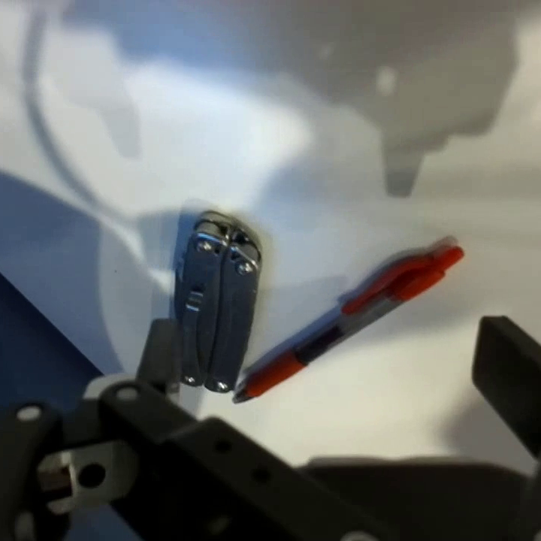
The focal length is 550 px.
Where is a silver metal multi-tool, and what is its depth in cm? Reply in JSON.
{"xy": [217, 273], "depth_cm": 21.7}
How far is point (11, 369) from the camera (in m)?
0.256
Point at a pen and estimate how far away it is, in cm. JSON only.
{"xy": [418, 271], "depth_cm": 21.3}
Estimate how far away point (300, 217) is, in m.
0.213
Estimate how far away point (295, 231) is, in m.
0.218
